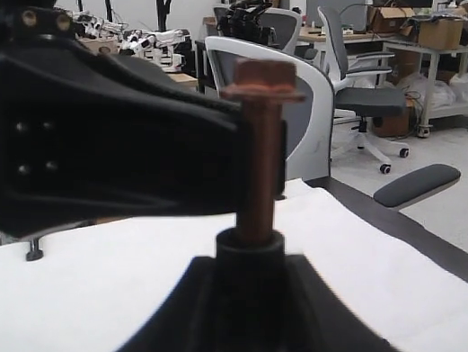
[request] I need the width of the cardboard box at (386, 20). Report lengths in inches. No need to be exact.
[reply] 8in
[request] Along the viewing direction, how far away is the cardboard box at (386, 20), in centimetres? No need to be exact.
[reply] 358cm
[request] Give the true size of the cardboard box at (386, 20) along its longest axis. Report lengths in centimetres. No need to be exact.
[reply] 28cm
